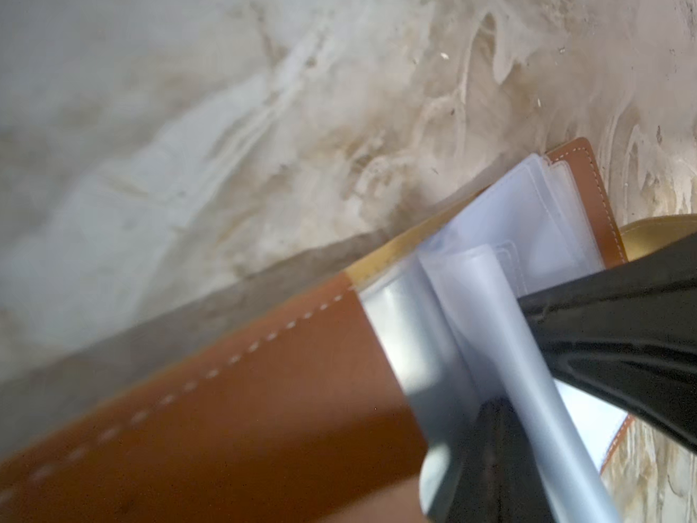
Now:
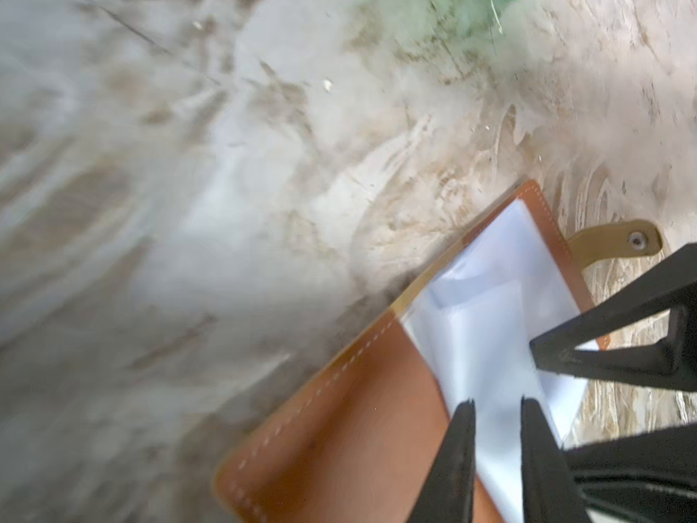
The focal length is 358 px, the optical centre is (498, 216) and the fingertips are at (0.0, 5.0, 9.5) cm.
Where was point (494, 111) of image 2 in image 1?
[456, 24]
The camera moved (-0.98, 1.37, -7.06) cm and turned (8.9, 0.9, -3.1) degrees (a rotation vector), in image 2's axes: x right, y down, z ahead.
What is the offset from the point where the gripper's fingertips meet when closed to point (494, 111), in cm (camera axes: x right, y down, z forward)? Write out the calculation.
Same point in image 1: (456, 24)
Lens distortion: small
With the camera's turn undone = (456, 24) rotated by (-8.9, -0.9, 3.1) degrees = (462, 88)
Parallax in x = 462 - 494 = -32 px
Pixels from centre = 462 - 498 = -36 px
Depth = (focal length × move right - pixels from centre × move ahead) / parallax = (358 × (-0.98) - (-36) × (-7.06)) / (-32) = (-350.84 - 254.16) / (-32) = -605 / (-32) = 18.9 cm
Right of the camera ≈ -0.2 cm
Down from the camera ≈ -5.2 cm
From the fingertips = (right, down, depth) - fingertips = (-0.2, -5.2, 18.9) - (0.0, 5.0, 9.5) = (-0.2, -10.2, 9.4) cm
Between the fingers? no
